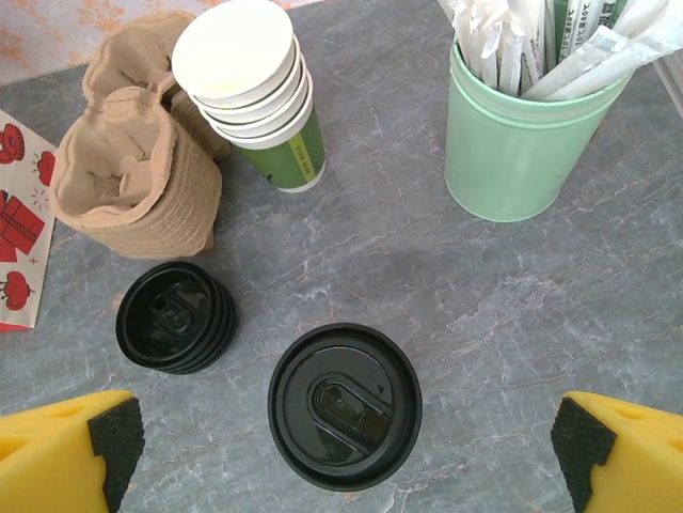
Euclidean distance to the lid located at x=345, y=398 from fingertips = 5.5 inches
shift to point the gripper at the pale green holder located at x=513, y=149 = right 4.4 inches; up 0.6 inches
remaining fingertip advance to the pale green holder = 8.2 inches
